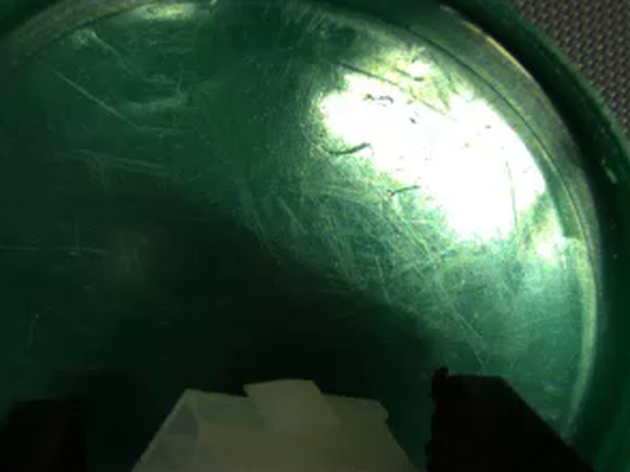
Judging by eye, the surface at (624, 60) is 5.2 in from the camera.
The range from the camera to the surface at (105, 86) is 5.1 in.
Measured point to point, the surface at (423, 402) and the surface at (616, 33) are 1.7 in apart.
The surface at (105, 86) and the surface at (624, 60) sit about 2.0 in from each other.
Seen from the camera, the surface at (581, 3) lies at a depth of 5.1 in.
Relative to the camera, the surface at (616, 33) sits at a depth of 5.2 in.
The surface at (423, 402) is at a depth of 5.5 in.
